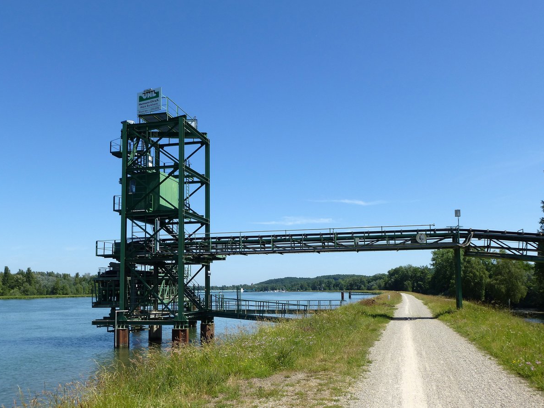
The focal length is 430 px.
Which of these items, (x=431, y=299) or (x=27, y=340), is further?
(x=431, y=299)

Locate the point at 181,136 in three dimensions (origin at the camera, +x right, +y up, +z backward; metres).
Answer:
(-6.53, 4.84, -30.88)

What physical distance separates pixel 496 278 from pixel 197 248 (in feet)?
190

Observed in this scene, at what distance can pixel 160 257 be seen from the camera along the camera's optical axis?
3174 centimetres

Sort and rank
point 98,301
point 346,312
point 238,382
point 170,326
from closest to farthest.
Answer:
point 238,382 < point 346,312 < point 98,301 < point 170,326

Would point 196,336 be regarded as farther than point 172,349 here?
Yes

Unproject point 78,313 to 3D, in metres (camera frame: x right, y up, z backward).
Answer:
(-30.76, -17.46, -68.07)

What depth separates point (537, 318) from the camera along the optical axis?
50.6 m

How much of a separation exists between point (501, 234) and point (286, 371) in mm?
24222

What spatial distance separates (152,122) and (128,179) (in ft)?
15.5

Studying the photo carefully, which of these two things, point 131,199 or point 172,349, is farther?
point 131,199

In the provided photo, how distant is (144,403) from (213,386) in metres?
2.21

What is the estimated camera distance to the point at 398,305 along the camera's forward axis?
45.9 m

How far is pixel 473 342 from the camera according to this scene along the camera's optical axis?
1794cm

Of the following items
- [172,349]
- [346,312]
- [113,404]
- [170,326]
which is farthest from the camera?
[170,326]

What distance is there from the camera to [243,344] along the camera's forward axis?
51.3 ft

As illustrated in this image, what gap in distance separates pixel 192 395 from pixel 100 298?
26.8 meters

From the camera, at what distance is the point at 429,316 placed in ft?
102

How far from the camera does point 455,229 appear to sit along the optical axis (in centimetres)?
3094

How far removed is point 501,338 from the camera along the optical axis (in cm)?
1686

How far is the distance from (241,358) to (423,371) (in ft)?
17.9

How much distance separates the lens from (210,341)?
18183 millimetres

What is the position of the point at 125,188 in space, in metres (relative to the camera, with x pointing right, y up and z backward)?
(-11.02, 1.17, -32.07)
